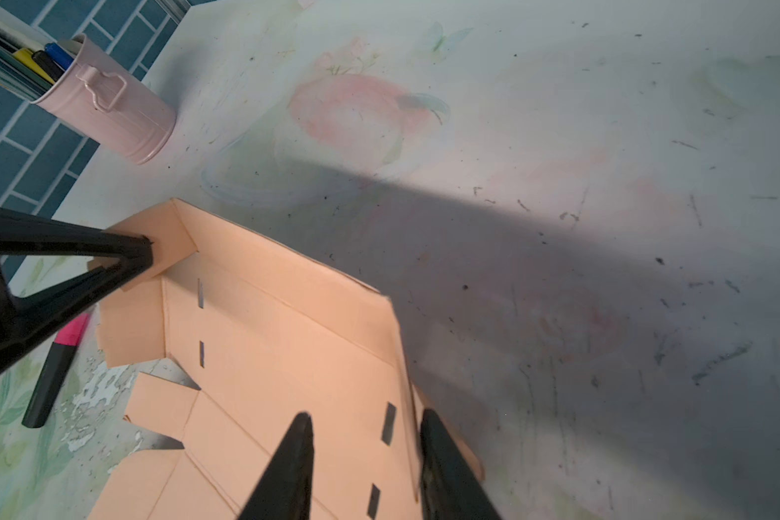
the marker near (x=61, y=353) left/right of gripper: Left
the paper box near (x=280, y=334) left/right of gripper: Left
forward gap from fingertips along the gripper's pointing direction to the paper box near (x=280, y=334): 7.2cm
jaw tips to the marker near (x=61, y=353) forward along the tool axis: 18.9cm
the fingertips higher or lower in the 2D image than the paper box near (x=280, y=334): Lower
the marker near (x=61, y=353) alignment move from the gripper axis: Left by 30.3cm, down by 16.6cm
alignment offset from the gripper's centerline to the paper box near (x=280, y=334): Left by 4.1cm, down by 3.5cm
